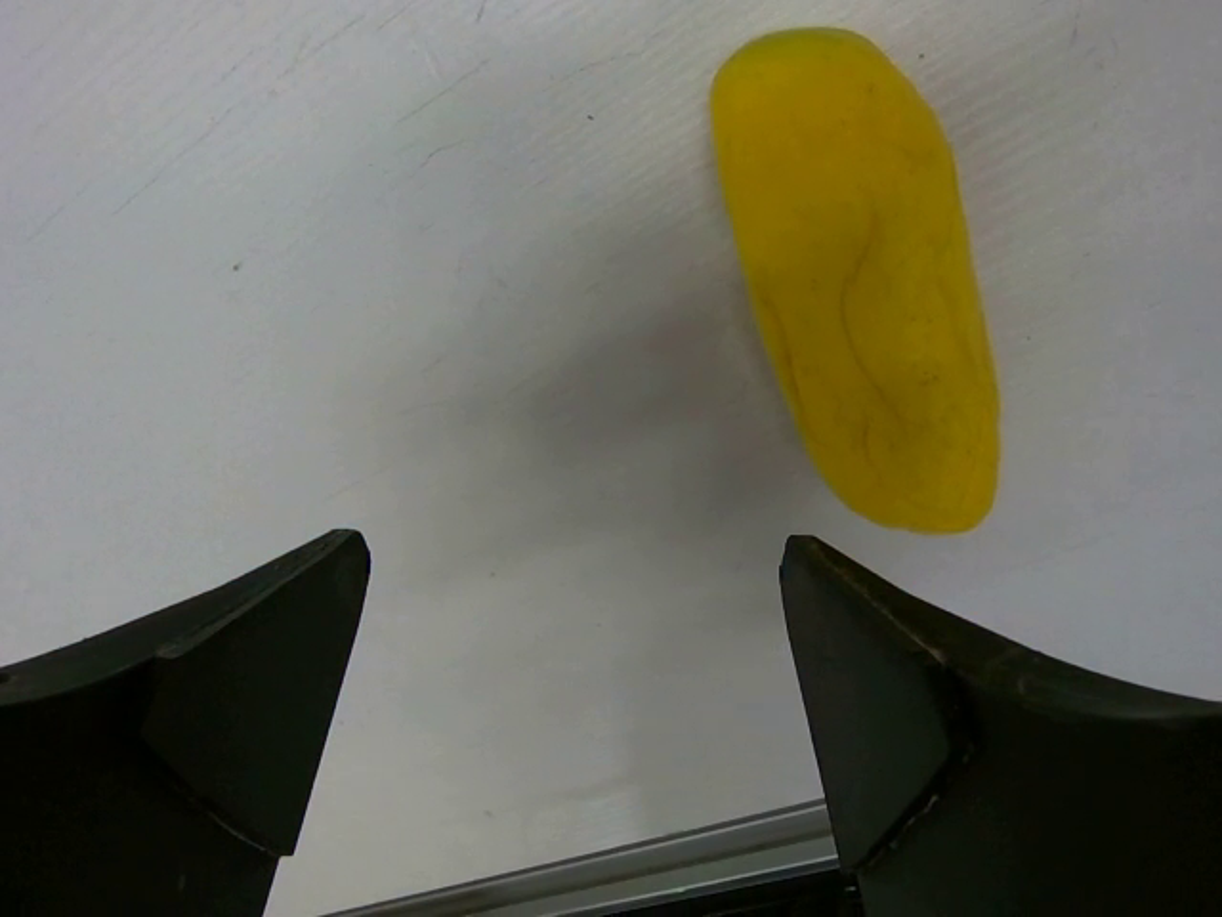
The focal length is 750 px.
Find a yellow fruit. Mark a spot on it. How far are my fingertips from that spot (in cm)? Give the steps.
Where the fingertips would meet: at (571, 550), depth ~ 14.9 cm
Yellow fruit: at (833, 151), depth ~ 16.2 cm
Ahead = object depth - fingertip depth = 16.2 - 14.9 = 1.3 cm
Right of the fingertips ~ 5.6 cm
Down from the fingertips ~ -8.5 cm
Distance = sqrt(ahead**2 + right**2 + down**2) = sqrt(1.3**2 + 5.6**2 + (-8.5)**2) = 10.3 cm
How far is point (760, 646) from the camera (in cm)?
26.5
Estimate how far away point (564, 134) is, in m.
0.180
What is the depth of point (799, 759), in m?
0.298
